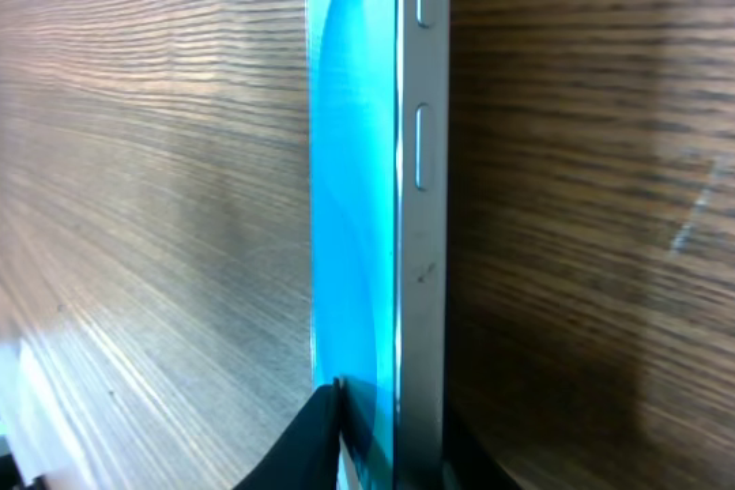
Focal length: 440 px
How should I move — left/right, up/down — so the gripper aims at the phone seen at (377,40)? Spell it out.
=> left by zero inches, then up by three inches
